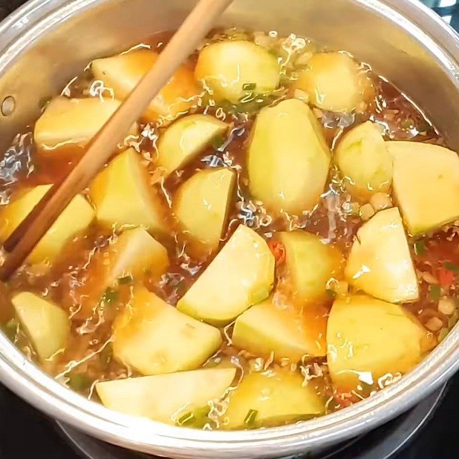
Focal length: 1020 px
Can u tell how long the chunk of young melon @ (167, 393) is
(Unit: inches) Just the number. 2.4
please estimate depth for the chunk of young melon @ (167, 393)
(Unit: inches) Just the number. 18.4
